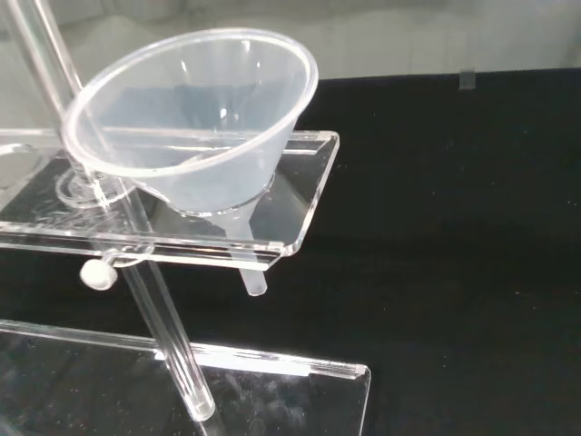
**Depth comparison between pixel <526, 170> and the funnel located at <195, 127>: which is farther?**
pixel <526, 170>

